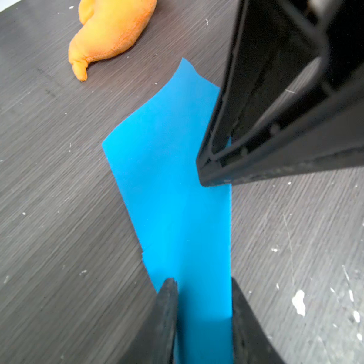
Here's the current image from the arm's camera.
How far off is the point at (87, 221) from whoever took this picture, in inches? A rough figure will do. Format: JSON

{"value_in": 6}

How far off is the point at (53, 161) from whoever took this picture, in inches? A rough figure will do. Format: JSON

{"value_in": 7}

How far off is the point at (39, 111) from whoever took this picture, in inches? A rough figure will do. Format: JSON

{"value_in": 9}

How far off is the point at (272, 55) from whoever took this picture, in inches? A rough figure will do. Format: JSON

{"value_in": 3}

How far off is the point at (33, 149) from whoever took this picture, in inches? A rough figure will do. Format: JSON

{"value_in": 8}

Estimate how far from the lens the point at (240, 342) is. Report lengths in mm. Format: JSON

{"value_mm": 62}

